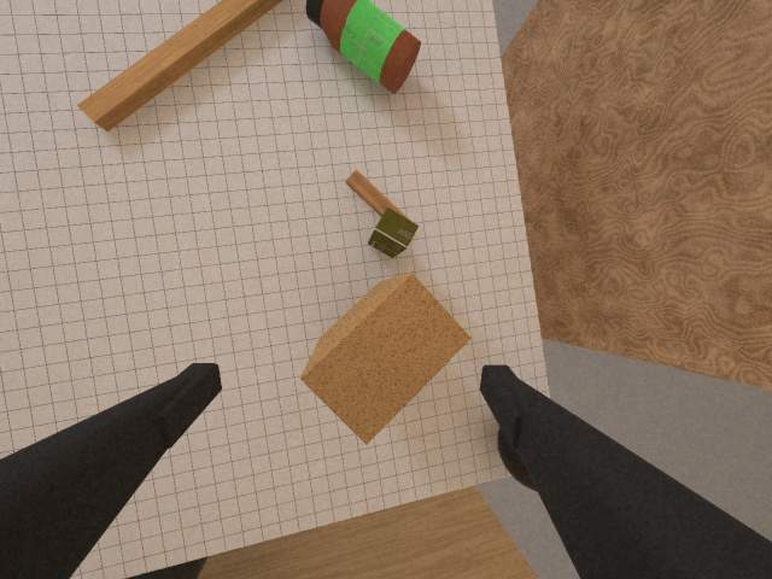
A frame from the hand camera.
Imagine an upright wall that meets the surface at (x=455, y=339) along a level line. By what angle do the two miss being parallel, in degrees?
90 degrees
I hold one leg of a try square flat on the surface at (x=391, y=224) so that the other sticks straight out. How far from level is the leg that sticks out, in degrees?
90 degrees
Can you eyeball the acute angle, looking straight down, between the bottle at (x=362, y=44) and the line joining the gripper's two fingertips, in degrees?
32 degrees
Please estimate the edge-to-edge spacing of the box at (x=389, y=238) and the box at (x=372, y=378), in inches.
1.0in
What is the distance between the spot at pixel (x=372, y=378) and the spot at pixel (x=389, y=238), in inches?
4.3in
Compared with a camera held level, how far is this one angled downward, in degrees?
81 degrees
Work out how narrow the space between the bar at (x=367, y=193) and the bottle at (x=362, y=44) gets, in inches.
3.0in
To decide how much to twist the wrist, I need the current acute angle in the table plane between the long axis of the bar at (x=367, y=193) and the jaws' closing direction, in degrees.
41 degrees
